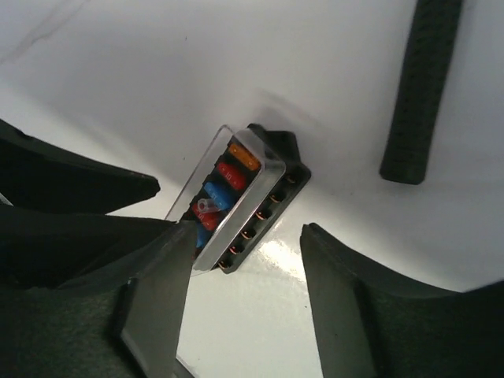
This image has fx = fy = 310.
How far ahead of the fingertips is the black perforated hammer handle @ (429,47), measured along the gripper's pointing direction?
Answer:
~52 millimeters
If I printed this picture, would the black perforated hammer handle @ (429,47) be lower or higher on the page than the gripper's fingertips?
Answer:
higher
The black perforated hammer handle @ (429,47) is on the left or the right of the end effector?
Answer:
right
